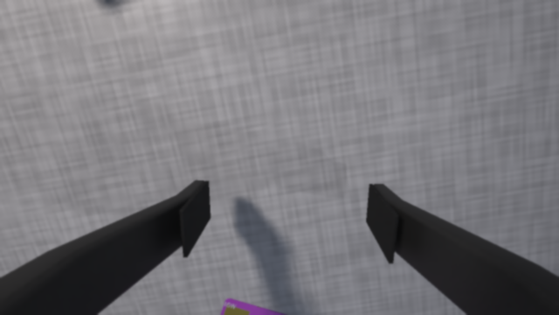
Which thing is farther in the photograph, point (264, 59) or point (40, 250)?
point (40, 250)

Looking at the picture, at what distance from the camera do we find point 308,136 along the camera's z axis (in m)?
0.16

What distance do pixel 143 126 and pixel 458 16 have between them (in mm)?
173

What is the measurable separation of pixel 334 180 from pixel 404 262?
68mm

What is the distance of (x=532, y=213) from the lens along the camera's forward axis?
171 mm

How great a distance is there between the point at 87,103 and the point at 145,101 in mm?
31

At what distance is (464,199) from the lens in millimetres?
169

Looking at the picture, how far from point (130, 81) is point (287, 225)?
4.59 inches

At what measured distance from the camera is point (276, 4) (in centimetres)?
14.7

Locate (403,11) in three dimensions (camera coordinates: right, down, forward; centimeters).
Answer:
(6.2, -7.3, 14.7)

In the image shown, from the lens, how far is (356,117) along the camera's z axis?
0.16 m

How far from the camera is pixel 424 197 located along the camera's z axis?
0.554ft

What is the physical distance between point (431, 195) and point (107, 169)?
0.606ft

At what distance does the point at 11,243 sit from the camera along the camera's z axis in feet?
0.58

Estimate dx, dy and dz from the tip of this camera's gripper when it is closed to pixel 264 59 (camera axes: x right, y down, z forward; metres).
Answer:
(-0.012, -0.072, 0.010)

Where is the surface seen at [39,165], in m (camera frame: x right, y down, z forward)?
(-0.135, 0.005, 0.166)

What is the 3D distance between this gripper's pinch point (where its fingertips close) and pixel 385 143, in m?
0.06

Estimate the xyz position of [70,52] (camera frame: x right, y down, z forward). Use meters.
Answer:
(-0.108, -0.054, 0.152)

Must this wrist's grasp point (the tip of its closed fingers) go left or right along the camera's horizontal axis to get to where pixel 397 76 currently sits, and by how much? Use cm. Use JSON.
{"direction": "right", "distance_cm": 5.8}

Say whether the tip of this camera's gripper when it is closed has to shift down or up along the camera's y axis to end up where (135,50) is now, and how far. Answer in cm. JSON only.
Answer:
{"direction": "up", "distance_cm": 7.6}

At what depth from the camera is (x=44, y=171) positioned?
0.546 feet

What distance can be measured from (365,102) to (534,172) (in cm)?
10.5

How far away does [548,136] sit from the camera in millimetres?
161

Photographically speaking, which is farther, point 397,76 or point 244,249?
point 244,249

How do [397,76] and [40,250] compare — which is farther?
[40,250]
